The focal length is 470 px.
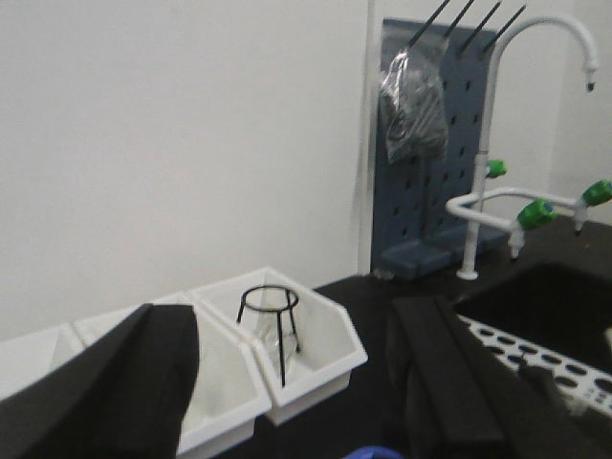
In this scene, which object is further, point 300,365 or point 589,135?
point 589,135

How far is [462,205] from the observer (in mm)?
956

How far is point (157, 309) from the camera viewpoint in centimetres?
11.9

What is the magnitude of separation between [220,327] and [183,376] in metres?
0.53

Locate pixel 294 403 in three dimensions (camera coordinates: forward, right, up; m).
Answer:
(0.614, -0.002, -0.247)

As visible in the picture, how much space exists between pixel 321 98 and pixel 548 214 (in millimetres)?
433

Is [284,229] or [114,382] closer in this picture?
[114,382]

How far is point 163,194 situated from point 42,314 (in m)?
0.23

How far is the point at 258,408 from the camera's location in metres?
0.55

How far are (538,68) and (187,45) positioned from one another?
1.09 m

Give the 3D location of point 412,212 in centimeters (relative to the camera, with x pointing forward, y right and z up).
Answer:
(109.1, 27.1, -0.2)

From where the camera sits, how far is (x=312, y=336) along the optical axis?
0.73 meters

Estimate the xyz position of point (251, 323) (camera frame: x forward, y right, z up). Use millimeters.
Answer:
(684, -63, -162)

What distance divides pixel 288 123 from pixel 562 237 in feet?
3.02

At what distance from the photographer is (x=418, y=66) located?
0.96 m

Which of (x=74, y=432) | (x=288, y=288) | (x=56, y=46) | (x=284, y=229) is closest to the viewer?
(x=74, y=432)

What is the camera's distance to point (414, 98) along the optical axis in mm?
937

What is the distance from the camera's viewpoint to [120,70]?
64.7cm

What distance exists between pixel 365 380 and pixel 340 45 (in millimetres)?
589

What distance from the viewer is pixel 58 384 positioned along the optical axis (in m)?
0.08

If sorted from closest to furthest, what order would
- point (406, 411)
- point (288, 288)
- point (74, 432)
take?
1. point (74, 432)
2. point (406, 411)
3. point (288, 288)

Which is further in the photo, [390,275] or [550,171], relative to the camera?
[550,171]

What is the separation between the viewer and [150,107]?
0.69m
